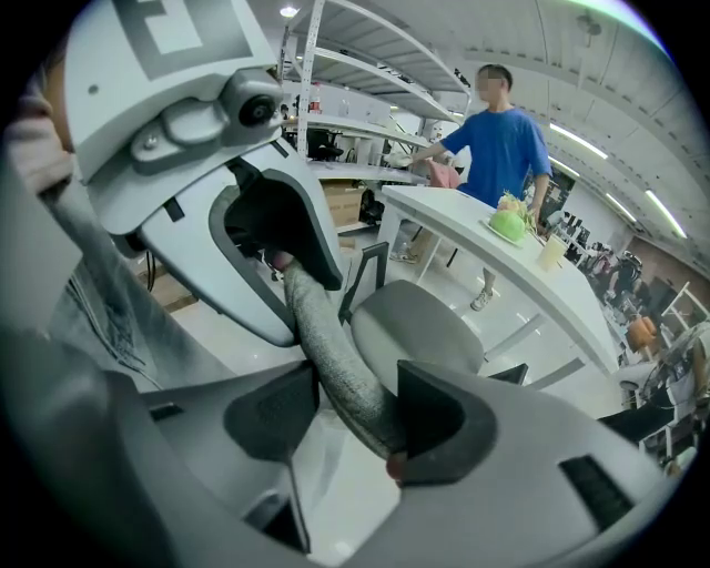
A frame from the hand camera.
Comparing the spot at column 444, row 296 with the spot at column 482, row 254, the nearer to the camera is the spot at column 482, row 254.
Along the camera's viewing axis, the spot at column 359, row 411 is 7 cm out.
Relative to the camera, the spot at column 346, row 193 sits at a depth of 127 cm.
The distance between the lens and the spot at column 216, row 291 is 8 cm.
